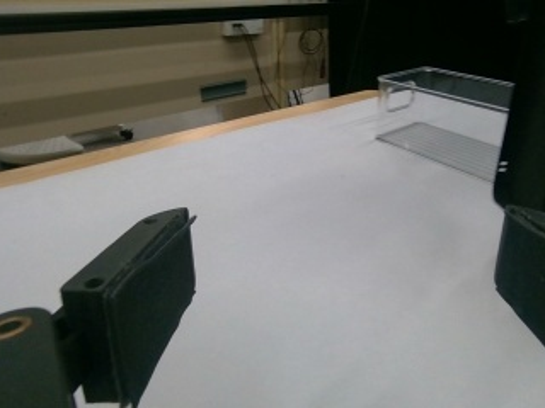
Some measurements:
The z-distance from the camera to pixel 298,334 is 20 cm.
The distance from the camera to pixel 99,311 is 6 cm.
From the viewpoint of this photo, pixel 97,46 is 128 cm away.
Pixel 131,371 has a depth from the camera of 7 cm.
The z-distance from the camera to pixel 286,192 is 34 cm.
